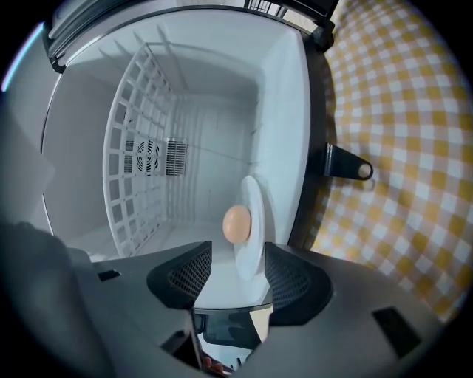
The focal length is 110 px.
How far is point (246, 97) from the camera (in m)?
0.222
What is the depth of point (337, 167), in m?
0.077
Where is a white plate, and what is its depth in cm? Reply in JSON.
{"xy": [255, 222], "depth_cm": 12.7}
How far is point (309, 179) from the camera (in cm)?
8.5
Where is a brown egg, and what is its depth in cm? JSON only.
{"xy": [236, 224], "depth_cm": 14.1}
